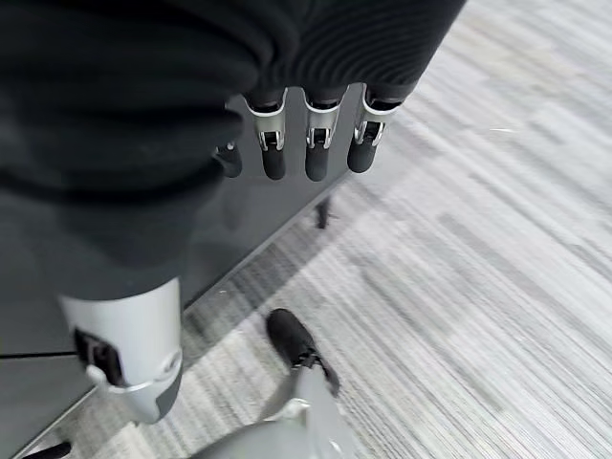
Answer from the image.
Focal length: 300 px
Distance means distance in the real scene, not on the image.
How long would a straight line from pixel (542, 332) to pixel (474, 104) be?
54.5 centimetres.
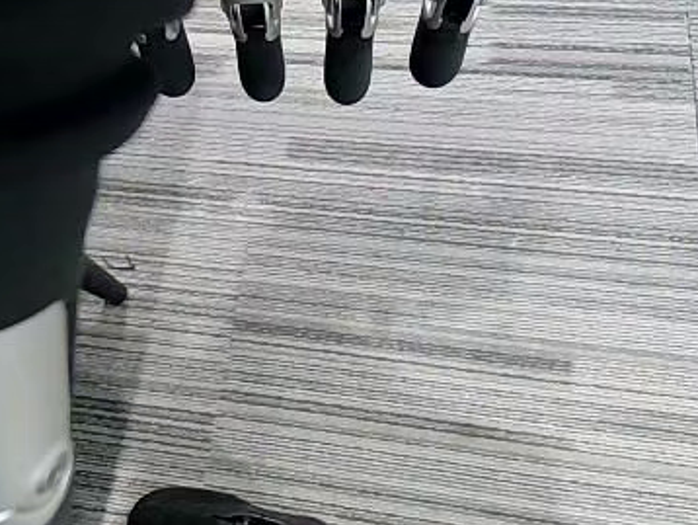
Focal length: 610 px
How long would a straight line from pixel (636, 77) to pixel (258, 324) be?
49.6 centimetres.
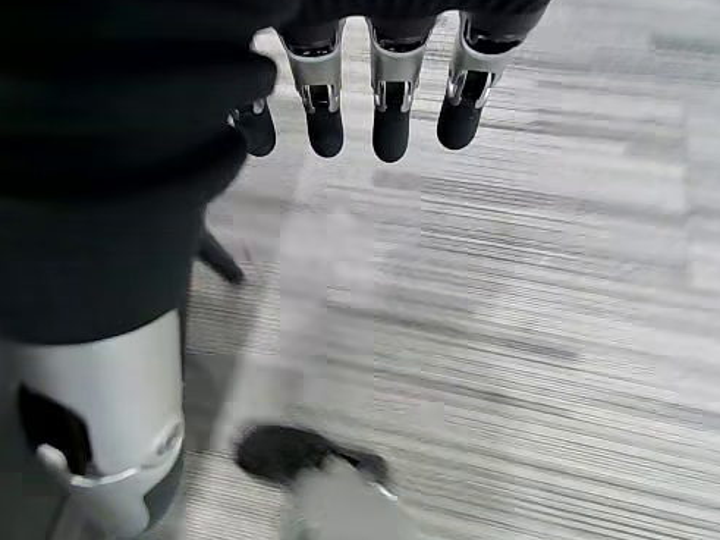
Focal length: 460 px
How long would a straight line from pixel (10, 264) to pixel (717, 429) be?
71.9 centimetres.
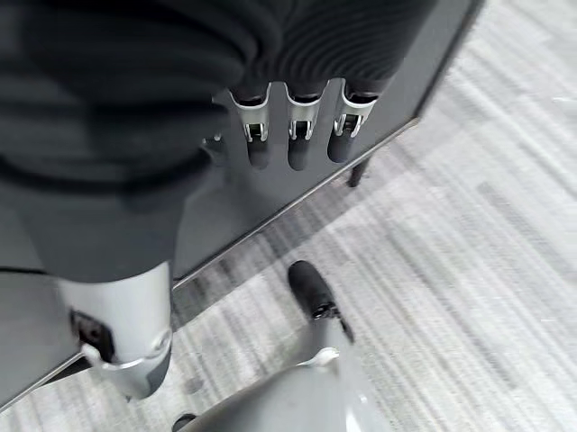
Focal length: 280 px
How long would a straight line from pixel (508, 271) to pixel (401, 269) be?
18.9 centimetres.
